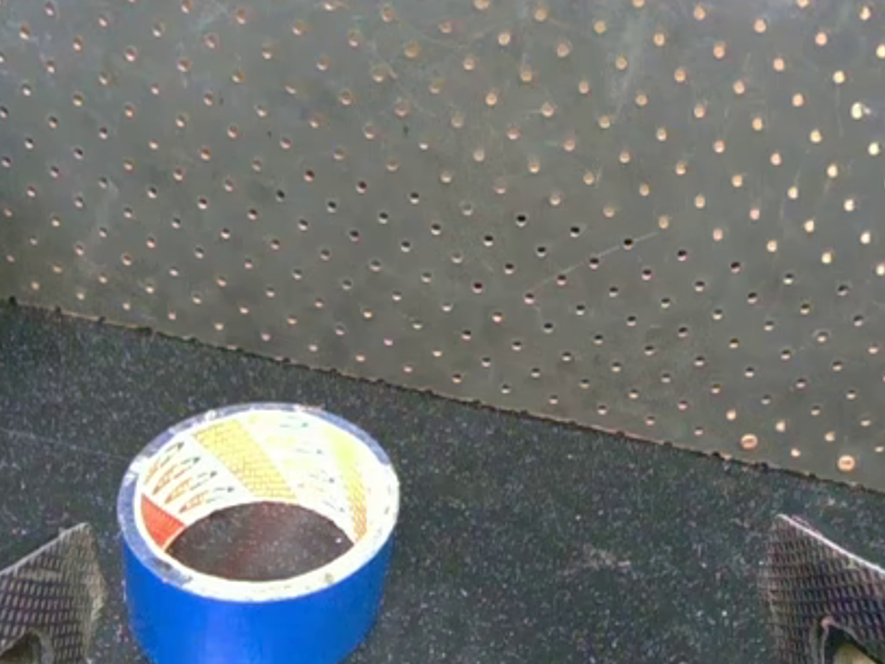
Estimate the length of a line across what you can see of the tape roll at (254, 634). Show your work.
Actual size ≈ 8.0 cm
Opposite edges: (124, 548), (389, 548)
Size in pixels = 389 - 124 = 265 px
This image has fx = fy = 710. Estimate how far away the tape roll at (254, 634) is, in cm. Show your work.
Depth = focal length · actual size / size in pixels = 710 · 8.0 / 265 = 21.4 cm
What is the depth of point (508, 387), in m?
0.37
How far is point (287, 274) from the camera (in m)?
0.36
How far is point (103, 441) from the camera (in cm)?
31.3
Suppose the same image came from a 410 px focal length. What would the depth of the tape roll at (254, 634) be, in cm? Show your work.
Depth = focal length · actual size / size in pixels = 410 · 8.0 / 265 = 12.4 cm
